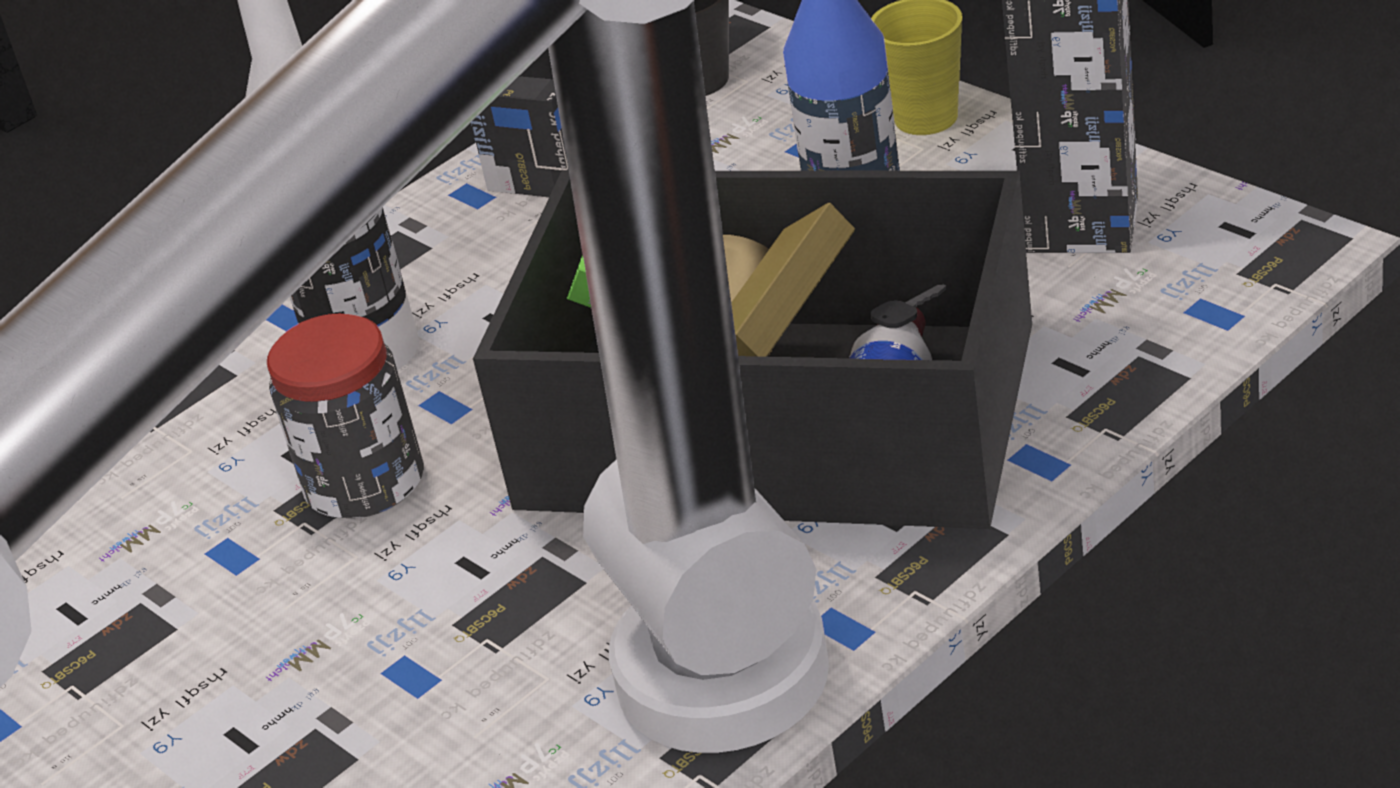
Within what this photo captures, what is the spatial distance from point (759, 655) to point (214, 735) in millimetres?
331

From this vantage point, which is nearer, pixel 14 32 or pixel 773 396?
pixel 773 396

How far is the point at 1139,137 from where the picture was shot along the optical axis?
3.004 m

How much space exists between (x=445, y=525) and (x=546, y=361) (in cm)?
14.7

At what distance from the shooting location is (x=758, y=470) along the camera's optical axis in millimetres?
1484

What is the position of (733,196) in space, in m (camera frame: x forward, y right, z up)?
(1.600, 0.022, 0.127)

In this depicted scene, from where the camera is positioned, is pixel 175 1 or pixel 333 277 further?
pixel 175 1

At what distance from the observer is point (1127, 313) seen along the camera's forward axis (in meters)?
1.614

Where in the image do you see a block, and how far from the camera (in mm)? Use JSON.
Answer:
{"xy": [787, 279], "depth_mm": 1510}

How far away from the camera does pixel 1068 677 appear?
91.25 inches

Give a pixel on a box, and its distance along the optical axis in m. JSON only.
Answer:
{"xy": [521, 139], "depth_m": 1.800}

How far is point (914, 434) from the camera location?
1438mm

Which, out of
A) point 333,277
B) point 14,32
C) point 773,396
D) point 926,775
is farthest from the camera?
point 14,32

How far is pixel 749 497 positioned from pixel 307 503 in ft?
1.289

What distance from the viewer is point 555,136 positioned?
5.859ft

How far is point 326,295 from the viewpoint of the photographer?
1.636 meters

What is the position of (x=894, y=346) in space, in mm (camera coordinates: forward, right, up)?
(1535, 120, 29)

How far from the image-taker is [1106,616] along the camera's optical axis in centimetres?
237.3

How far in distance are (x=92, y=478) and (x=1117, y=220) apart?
34.21 inches
